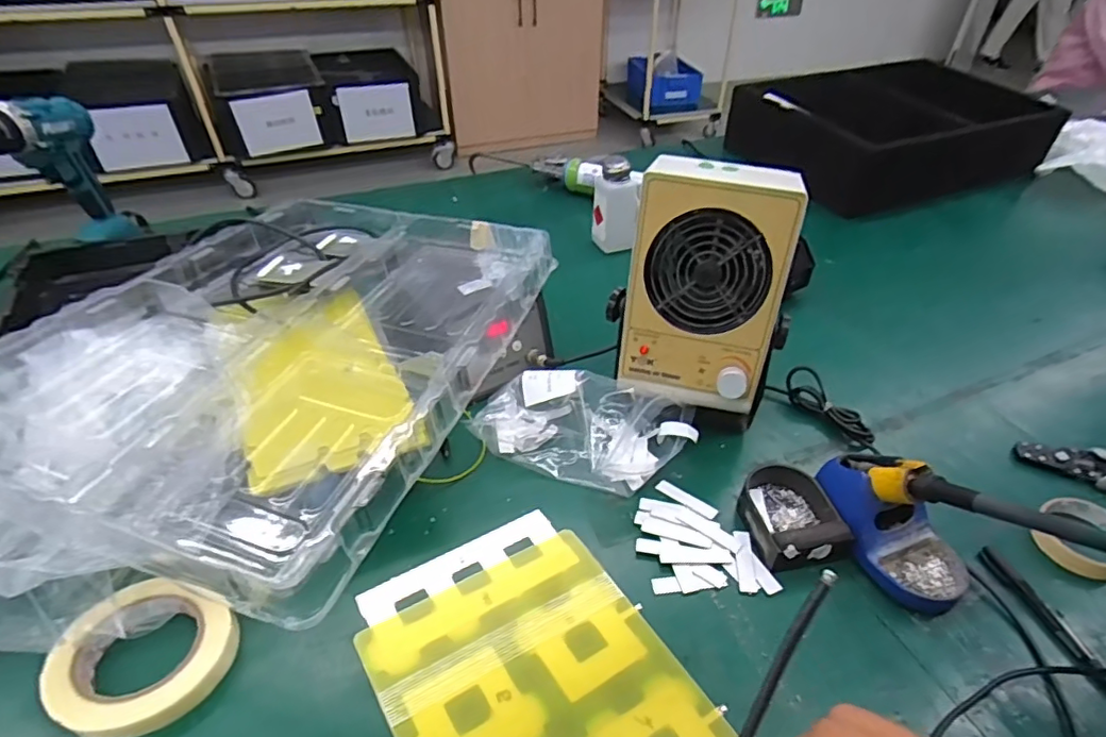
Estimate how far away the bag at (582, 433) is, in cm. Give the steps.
Edge pixels: (493, 394), (672, 459)
Actual span ≈ 19.5 cm
Span in pixels = sqrt((672 - 493)^2 + (459 - 394)^2) = 190 px
Focal length ≈ 600 px
Distance from the camera = focal length * actual span / span in pixels = 600 * 19.5 / 190 = 61.6 cm
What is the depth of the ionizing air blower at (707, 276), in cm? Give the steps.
Edge pixels: (738, 164), (699, 422)
Actual span ≈ 26.4 cm
Span in pixels = sqrt((738 - 699)^2 + (422 - 164)^2) = 261 px
Distance from the camera = focal length * actual span / span in pixels = 600 * 26.4 / 261 = 60.7 cm
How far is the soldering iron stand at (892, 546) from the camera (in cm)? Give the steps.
Edge pixels: (865, 458), (942, 614)
Actual span ≈ 15.4 cm
Span in pixels = sqrt((942 - 865)^2 + (614 - 458)^2) = 174 px
Distance from the camera = focal length * actual span / span in pixels = 600 * 15.4 / 174 = 53.1 cm
